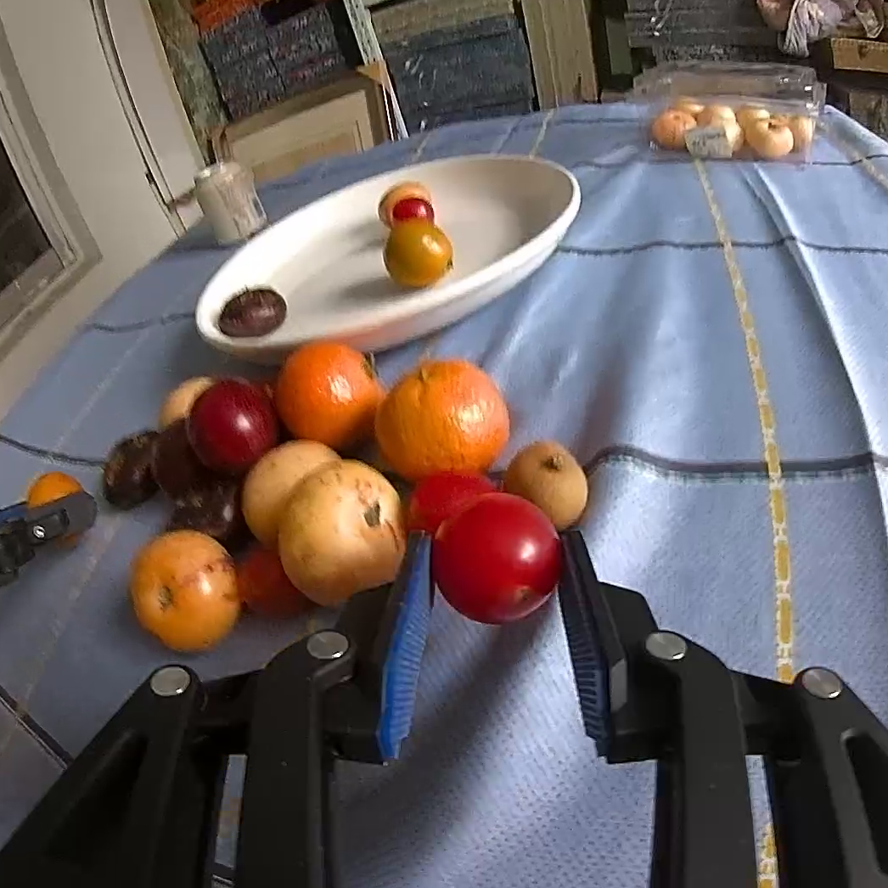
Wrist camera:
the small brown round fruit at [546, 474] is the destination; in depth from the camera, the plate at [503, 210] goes closer
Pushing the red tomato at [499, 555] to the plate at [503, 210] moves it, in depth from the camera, farther
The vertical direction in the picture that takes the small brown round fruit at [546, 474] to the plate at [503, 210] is up.
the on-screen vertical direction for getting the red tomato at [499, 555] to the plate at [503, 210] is up
